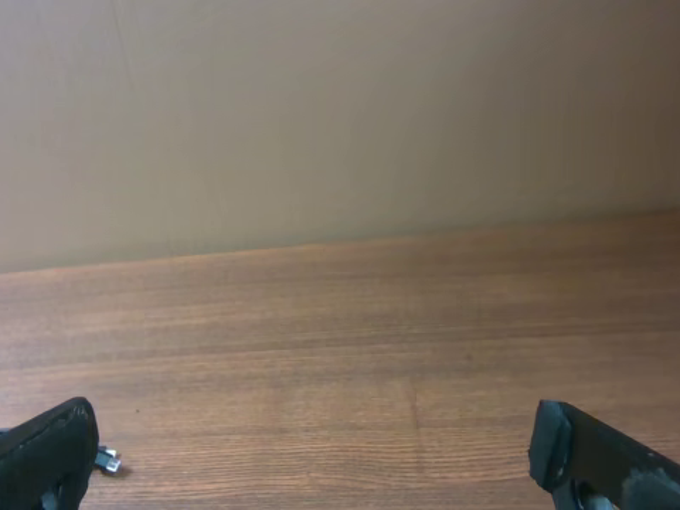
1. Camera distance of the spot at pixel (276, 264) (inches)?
22.8
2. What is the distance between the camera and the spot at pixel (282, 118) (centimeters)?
56.8
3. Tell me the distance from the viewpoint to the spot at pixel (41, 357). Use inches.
17.3
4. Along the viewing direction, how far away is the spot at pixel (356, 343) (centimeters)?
42.0
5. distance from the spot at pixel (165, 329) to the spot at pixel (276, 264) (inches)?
6.4
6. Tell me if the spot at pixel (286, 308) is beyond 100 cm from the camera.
No.
